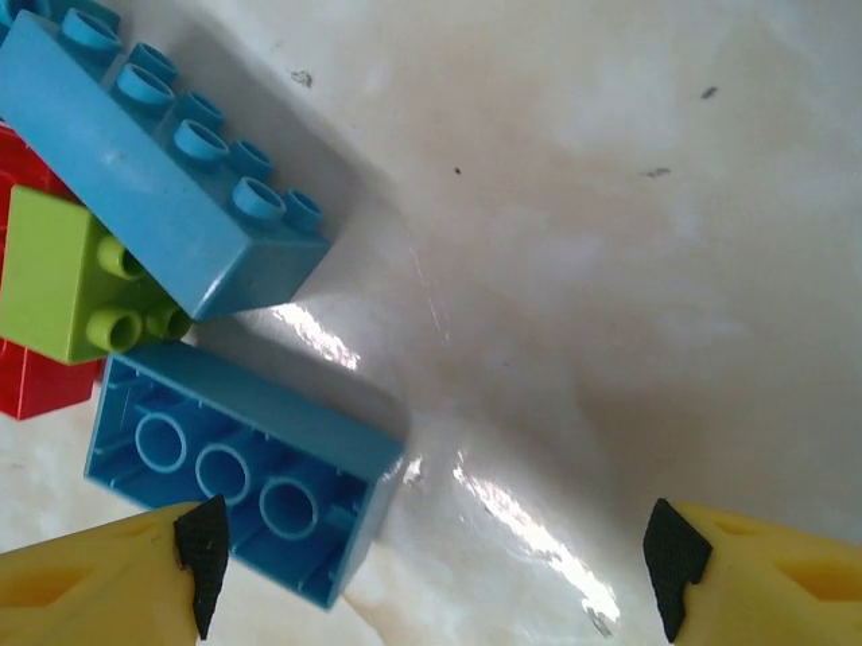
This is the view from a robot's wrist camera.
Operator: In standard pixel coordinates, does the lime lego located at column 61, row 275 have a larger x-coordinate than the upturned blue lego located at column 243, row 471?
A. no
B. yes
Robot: A
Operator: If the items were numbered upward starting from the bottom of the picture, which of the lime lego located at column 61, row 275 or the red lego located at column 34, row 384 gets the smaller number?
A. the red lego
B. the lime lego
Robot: A
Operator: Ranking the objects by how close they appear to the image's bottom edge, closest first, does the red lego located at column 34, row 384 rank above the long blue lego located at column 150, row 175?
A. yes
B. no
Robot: A
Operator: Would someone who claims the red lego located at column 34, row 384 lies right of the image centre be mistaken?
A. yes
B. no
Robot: A
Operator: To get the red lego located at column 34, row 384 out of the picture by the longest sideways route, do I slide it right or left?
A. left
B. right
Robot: B
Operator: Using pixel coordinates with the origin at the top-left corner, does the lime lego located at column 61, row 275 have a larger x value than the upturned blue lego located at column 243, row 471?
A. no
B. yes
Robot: A
